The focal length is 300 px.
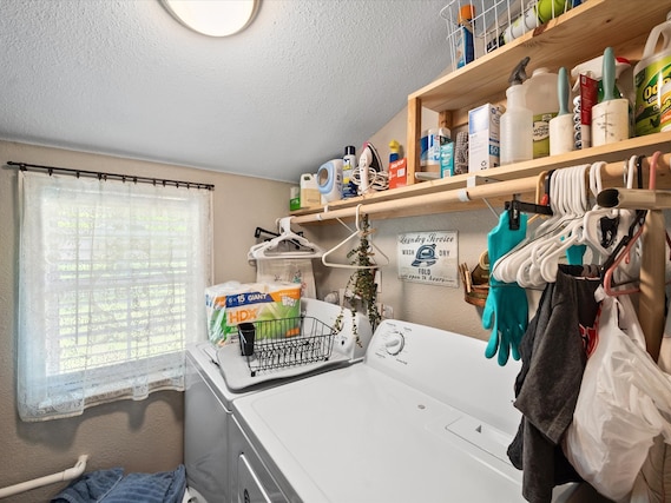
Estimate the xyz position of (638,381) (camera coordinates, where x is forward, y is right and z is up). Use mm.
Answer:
(424, 433, -185)

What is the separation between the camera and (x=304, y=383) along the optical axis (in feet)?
3.68

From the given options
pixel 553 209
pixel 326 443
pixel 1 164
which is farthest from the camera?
pixel 1 164

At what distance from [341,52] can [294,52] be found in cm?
18

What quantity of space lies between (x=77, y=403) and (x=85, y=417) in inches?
5.3

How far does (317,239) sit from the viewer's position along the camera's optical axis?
85.2 inches

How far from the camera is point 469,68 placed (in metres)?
0.91

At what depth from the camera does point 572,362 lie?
0.47m

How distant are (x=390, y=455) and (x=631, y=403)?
52 cm

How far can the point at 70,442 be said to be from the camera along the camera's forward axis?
146cm

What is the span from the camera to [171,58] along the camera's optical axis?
3.56ft

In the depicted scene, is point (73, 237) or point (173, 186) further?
point (173, 186)

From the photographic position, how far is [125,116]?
130cm

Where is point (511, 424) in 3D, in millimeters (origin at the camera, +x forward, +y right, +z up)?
(811, 479, -472)

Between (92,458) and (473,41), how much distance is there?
96.7 inches

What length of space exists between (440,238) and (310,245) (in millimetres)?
840

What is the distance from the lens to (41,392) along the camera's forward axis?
1372 mm

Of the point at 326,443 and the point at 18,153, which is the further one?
the point at 18,153

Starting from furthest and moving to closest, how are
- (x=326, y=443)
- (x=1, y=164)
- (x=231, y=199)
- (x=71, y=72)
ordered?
(x=231, y=199) → (x=1, y=164) → (x=71, y=72) → (x=326, y=443)

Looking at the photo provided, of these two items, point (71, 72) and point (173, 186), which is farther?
point (173, 186)

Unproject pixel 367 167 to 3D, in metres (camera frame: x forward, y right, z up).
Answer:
(1.37, 0.15, 0.38)

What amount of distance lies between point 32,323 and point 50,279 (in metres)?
0.20

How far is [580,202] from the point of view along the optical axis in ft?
1.85
